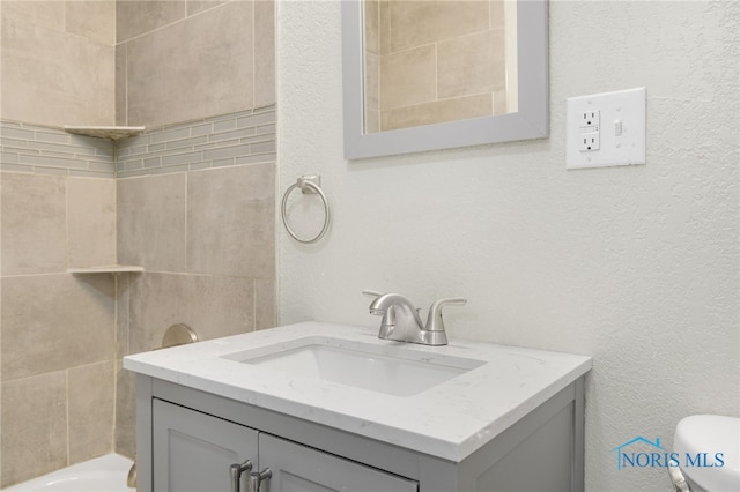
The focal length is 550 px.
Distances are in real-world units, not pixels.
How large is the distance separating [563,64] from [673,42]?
0.19 metres

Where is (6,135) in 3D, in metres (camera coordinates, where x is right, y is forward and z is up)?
(-1.15, 1.73, 0.35)

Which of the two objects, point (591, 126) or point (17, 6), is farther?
point (17, 6)

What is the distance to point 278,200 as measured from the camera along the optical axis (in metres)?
1.54

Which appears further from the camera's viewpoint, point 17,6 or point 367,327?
point 17,6

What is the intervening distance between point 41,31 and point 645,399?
2.03 metres

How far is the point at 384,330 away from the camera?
118cm

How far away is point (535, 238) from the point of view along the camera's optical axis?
1116 millimetres

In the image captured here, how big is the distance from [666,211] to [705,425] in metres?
0.36

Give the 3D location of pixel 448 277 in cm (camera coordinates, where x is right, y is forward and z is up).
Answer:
(18, 123, -7)

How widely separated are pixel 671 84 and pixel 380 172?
631mm

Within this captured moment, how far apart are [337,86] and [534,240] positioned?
65cm

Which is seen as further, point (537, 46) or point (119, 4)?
point (119, 4)

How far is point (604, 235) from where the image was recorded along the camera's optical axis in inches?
40.9

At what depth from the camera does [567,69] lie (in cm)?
107

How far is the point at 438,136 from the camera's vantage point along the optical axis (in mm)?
1220

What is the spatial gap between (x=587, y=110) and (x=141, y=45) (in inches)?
61.5

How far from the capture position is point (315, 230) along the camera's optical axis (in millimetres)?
1462

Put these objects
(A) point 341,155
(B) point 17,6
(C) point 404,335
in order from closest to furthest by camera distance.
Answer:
1. (C) point 404,335
2. (A) point 341,155
3. (B) point 17,6

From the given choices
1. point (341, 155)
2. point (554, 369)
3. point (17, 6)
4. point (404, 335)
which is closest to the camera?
point (554, 369)

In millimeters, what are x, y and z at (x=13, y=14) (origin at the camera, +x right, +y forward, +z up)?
(-1124, 1729, 730)

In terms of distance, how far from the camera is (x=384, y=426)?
27.5 inches

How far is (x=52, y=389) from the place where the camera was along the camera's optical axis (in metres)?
1.84
